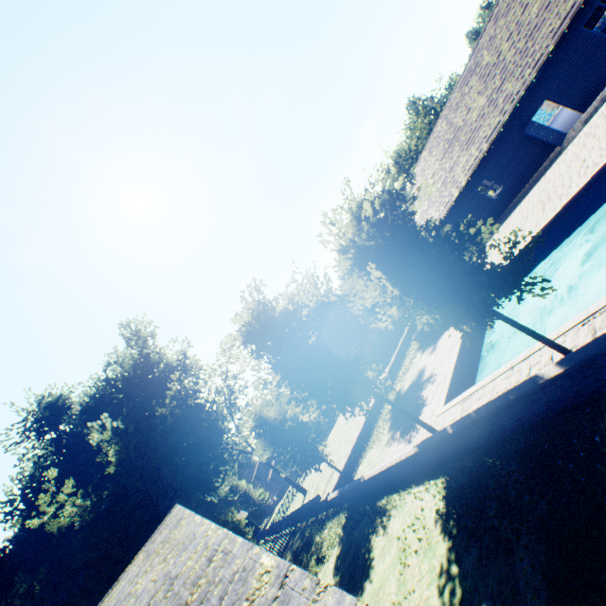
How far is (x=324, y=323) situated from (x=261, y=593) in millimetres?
9204

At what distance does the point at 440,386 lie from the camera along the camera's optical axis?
1368 cm

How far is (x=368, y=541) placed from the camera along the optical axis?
1145cm

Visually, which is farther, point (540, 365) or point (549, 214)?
point (549, 214)

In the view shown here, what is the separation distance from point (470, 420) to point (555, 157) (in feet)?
60.2

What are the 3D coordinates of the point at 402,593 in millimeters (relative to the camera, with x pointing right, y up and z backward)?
(2549, -7404, -7730)

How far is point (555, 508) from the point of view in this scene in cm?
510

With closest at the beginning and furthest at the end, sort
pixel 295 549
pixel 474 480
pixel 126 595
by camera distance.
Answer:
pixel 126 595
pixel 474 480
pixel 295 549

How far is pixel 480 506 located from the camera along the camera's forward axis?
6902mm

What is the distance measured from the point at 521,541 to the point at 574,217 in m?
12.7

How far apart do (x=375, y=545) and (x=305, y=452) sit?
273 inches

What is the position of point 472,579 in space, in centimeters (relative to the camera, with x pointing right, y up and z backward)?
(333, -541, -593)

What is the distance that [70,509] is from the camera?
23.5 metres

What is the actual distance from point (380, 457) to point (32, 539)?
41845 millimetres

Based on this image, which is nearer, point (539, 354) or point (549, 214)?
point (539, 354)

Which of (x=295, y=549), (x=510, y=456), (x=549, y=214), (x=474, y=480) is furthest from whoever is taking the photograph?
(x=295, y=549)

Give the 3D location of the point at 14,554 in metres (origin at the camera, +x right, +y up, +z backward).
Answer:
(-25.71, -22.41, -27.02)

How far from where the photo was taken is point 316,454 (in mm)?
17828

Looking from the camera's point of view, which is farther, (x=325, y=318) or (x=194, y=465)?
(x=194, y=465)

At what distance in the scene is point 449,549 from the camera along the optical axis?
7043 millimetres

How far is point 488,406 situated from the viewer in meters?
7.30

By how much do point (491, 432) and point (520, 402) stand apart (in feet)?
4.80

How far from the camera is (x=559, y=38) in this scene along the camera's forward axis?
1600cm
